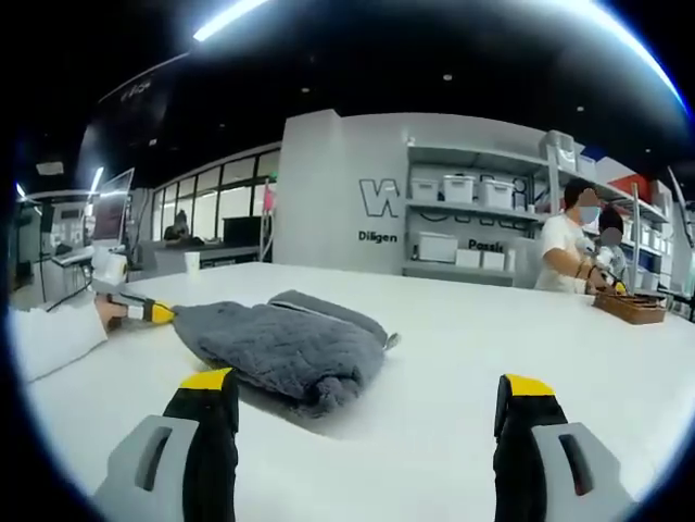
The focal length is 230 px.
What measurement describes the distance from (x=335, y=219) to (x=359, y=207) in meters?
0.352

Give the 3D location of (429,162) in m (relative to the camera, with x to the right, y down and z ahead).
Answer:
(0.780, -1.236, 2.327)

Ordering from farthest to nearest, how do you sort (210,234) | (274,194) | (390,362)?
1. (210,234)
2. (274,194)
3. (390,362)

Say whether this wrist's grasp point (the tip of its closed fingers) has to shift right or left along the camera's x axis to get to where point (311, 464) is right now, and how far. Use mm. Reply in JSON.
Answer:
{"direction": "left", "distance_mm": 47}

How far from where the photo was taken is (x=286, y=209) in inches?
114.23

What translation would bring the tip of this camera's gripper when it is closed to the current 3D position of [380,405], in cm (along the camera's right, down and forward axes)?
(0.9, 7.7, 7.4)

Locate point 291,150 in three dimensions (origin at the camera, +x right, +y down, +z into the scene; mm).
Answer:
(-949, -1663, 2757)

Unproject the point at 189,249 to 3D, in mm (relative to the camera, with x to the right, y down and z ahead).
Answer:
(-1921, -248, 2059)

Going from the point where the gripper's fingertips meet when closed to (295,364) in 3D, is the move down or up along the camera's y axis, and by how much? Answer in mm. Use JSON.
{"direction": "down", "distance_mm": 28}

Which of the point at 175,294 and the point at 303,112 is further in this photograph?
the point at 303,112

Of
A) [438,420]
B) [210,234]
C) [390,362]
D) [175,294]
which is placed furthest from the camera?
[210,234]

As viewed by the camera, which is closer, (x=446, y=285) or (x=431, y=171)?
(x=446, y=285)

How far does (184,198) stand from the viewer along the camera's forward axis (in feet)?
15.114

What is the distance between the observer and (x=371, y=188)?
8.740 ft

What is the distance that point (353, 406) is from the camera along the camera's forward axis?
0.650ft

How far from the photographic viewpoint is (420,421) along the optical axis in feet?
0.574

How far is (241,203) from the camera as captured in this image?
3.995 m

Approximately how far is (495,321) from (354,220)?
8.096ft

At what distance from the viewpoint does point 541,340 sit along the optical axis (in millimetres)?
327

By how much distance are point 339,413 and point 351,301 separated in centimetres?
39.3

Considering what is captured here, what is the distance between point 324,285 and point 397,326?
371mm

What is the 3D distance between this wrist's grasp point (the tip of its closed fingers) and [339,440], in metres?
0.089

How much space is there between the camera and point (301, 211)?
2.860m

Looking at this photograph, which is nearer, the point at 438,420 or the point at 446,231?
the point at 438,420

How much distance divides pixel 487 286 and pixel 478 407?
80.3cm

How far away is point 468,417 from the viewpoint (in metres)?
0.173

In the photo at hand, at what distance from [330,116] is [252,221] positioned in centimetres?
226.9
